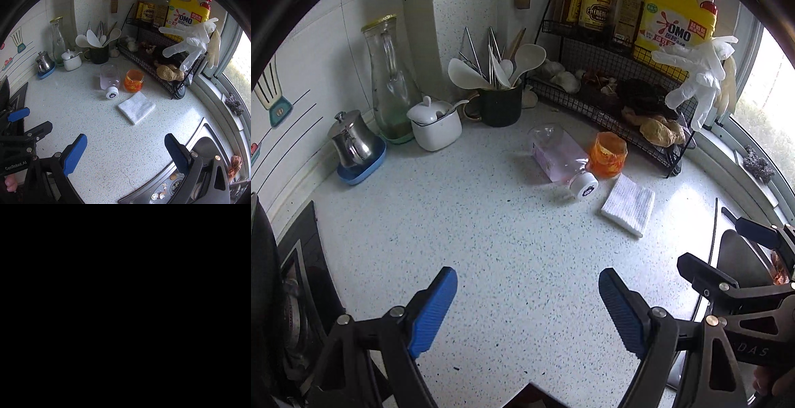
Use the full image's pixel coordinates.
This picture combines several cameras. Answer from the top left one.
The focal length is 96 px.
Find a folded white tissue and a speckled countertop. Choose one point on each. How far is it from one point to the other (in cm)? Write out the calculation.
Folded white tissue: at (136, 108), depth ≈ 28.1 cm
Speckled countertop: at (110, 148), depth ≈ 22.1 cm
Offset in the image plane ≈ 12.2 cm
Depth offset = 28.1 − 22.1 = 6.0 cm
Distance = √(offset in the image plane² + depth offset²) = √(12.2² + 6.0²) = 13.6 cm
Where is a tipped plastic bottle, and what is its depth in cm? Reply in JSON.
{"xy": [110, 80], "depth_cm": 30.6}
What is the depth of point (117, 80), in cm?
30.4
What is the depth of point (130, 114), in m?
0.266
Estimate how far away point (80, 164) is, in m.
0.190
